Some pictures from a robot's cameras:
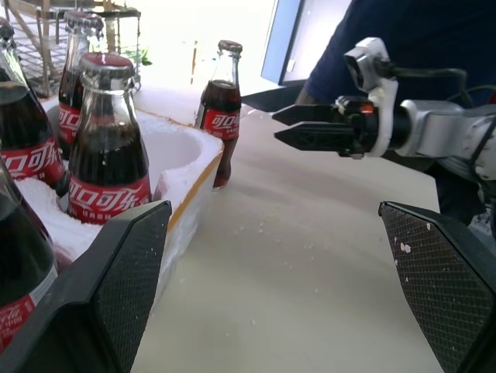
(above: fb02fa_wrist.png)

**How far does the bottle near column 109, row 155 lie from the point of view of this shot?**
Around 18.8 cm

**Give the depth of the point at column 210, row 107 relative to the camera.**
Around 36.1 cm

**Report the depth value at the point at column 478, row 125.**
Around 30.2 cm

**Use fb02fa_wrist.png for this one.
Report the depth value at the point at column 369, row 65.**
Around 31.0 cm

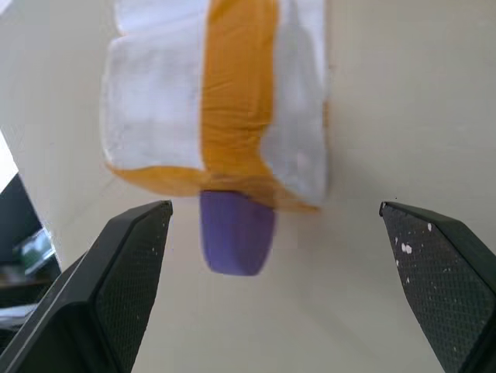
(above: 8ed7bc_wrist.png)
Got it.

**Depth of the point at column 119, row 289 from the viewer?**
Around 6.5 cm

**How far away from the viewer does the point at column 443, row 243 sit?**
Around 7.1 cm

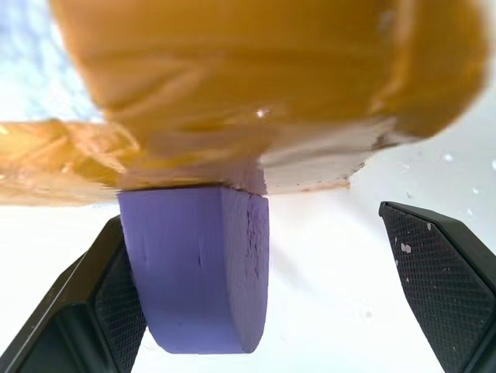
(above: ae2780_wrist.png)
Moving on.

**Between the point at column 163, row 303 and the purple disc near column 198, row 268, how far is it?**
Around 1.2 cm

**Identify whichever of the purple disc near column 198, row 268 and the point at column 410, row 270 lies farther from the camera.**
The point at column 410, row 270

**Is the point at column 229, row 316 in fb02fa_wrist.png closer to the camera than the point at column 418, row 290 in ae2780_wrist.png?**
No

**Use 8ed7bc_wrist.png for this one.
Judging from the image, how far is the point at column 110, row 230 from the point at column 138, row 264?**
Around 1.0 cm

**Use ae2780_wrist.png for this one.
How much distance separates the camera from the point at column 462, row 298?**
Around 6.5 cm

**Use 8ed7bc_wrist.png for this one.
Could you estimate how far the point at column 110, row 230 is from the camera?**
Around 7.3 cm

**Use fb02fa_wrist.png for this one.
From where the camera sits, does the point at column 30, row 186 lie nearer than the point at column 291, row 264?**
Yes

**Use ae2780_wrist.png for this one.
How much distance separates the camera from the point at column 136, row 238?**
Around 6.3 cm

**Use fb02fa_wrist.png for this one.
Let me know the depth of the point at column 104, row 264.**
Around 6.2 cm

